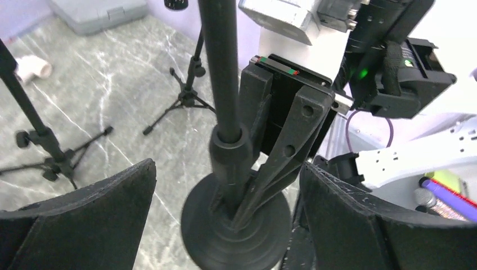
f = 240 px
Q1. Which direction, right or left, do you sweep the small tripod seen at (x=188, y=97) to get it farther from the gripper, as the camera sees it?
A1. left

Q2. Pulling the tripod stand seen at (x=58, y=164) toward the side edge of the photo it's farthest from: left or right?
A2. right

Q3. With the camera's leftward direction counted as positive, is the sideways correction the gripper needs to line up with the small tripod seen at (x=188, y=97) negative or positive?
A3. positive

